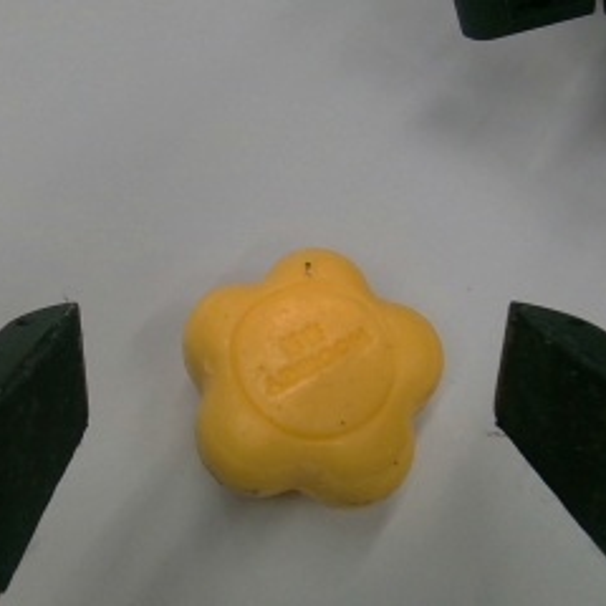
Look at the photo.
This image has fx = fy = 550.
the yellow flower-shaped soap grip opening ... 60 millimetres
the yellow flower-shaped soap depth value ... 128 millimetres
